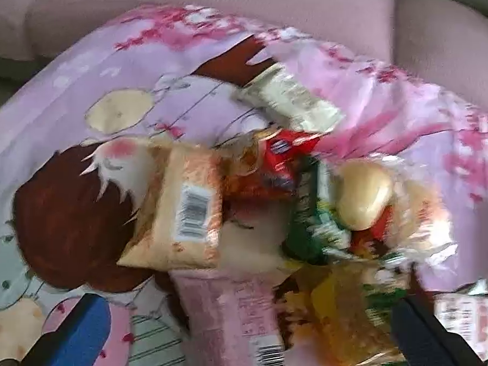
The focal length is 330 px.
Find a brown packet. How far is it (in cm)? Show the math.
Pixel: (179, 218)
Edge pixels: (141, 204), (221, 213)
Size in pixels = sqrt((221 - 141)**2 + (213 - 204)**2) = 81 px
Actual size ~ 5.5 cm
Depth = focal length * actual size / size in pixels = 330 * 5.5 / 81 = 22.4 cm
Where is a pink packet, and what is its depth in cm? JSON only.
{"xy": [230, 309], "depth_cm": 17.5}
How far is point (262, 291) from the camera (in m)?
0.188
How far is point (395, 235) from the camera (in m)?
0.210
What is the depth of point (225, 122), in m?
0.287
